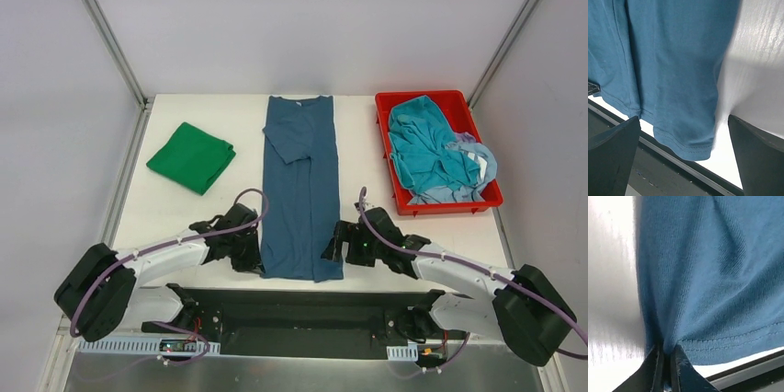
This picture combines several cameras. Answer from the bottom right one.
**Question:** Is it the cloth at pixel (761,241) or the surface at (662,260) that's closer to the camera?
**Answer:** surface at (662,260)

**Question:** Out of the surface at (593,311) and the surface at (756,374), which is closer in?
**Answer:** surface at (593,311)

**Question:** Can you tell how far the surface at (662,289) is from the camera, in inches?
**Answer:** 5.1

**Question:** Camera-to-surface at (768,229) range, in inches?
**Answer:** 5.7

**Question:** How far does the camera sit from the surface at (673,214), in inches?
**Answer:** 4.5

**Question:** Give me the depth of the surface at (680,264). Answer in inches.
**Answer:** 4.9

